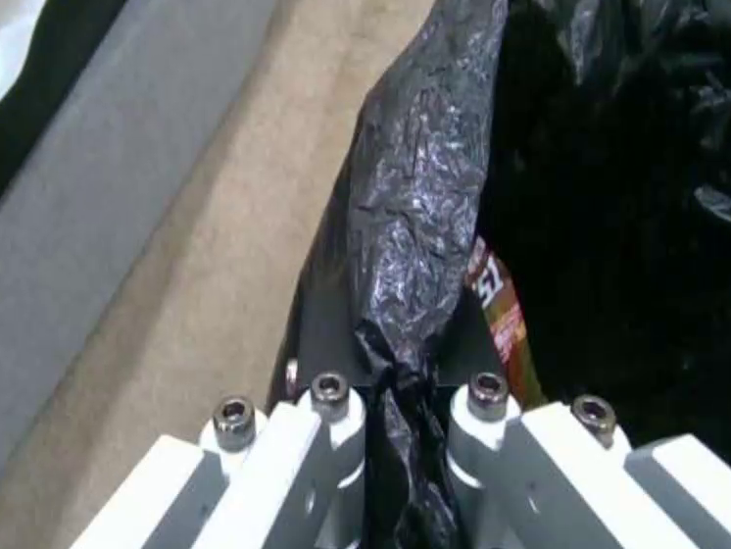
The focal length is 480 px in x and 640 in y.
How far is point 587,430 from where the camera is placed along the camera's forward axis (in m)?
0.08

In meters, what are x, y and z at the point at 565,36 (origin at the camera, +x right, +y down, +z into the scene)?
(0.058, -0.052, 0.142)

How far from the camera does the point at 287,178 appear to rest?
60.2 centimetres

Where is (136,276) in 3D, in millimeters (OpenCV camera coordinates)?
(-267, 2, 545)

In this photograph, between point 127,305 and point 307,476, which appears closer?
point 307,476

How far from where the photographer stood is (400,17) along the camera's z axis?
0.73 metres

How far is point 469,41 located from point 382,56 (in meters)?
0.60

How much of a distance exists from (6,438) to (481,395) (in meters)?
0.52

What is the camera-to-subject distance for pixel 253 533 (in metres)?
0.07

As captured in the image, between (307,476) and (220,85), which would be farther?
(220,85)

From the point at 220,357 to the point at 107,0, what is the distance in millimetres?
279

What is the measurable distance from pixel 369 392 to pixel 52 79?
1.316ft

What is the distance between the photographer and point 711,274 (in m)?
0.19

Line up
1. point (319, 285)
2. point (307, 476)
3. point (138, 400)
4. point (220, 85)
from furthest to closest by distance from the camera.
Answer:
point (220, 85) → point (138, 400) → point (319, 285) → point (307, 476)

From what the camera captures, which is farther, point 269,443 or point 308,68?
point 308,68

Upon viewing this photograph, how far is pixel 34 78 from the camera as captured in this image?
0.35 meters

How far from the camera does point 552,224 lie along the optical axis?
193mm

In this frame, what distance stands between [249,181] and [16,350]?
0.29 m

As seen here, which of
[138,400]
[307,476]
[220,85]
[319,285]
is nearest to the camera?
[307,476]

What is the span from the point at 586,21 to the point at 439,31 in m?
0.05

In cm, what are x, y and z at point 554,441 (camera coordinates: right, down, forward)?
(3.1, 2.1, 8.0)

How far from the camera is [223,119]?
2.114 ft

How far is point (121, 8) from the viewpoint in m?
0.45
